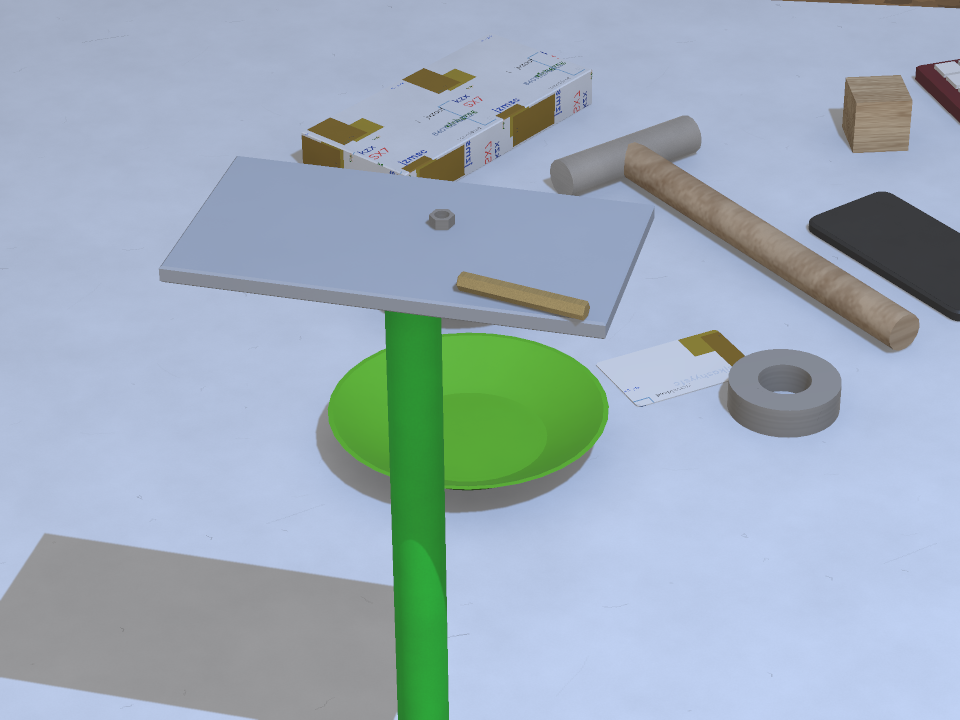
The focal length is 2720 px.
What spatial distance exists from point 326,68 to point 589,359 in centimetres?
43.7

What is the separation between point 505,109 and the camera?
1.882 m

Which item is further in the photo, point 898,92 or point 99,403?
point 898,92

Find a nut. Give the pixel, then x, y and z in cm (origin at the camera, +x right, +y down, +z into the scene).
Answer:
(442,219), at (-1.6, -6.0, 116.7)

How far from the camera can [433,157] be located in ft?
5.985

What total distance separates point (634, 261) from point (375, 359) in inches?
19.19

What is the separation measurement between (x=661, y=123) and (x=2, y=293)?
0.466 meters

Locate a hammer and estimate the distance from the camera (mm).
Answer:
(730, 222), 1761 mm

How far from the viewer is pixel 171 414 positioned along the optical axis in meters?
1.617

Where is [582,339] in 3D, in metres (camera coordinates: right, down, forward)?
(0.064, -0.013, 1.683)

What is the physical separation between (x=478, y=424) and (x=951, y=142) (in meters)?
0.482

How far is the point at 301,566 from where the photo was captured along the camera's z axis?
1.490m

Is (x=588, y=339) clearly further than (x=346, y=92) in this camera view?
No

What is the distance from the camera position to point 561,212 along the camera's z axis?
3.876ft

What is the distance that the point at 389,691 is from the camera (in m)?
1.400

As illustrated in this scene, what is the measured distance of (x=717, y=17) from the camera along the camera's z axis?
6.776 feet

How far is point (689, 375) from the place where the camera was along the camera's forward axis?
5.400 feet

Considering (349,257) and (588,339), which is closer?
(349,257)

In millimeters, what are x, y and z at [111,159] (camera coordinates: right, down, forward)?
(-256, -139, 1884)
